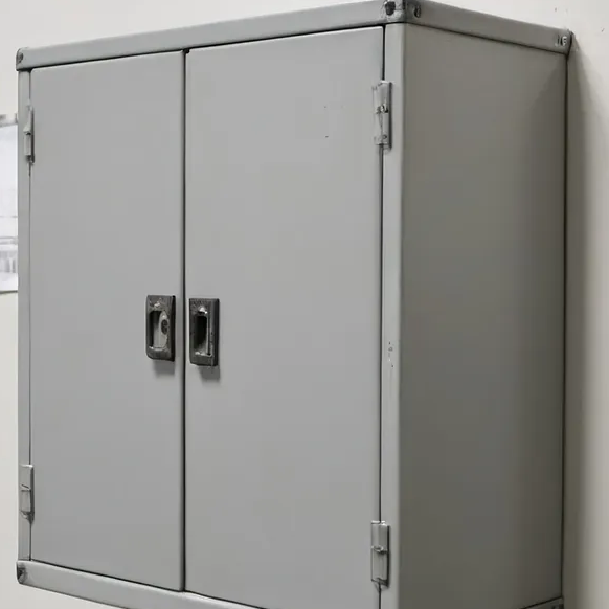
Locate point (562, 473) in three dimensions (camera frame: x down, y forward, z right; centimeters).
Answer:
(22, 169, 34)

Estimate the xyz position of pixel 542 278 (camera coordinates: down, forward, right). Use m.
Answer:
(-0.03, 1.65, 0.30)

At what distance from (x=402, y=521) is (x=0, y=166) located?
127 cm

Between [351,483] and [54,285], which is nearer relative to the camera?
[351,483]

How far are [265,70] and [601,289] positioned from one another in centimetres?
50

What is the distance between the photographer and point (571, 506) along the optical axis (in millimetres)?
1681

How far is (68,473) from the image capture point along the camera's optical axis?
71.9 inches

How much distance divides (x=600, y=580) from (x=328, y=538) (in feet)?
1.22

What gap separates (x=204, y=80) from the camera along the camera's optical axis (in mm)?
1669

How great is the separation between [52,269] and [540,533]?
772mm

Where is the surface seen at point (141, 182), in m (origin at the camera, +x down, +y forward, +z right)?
(-0.16, 1.75, -0.22)

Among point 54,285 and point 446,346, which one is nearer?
point 446,346

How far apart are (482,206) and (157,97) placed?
0.46 meters

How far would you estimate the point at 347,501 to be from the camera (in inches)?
60.1

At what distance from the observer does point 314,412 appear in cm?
156

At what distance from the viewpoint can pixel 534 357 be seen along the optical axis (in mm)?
1643

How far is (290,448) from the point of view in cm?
158

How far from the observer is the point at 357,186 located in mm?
1515

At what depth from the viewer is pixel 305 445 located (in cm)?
157

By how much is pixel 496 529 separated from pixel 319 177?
48cm
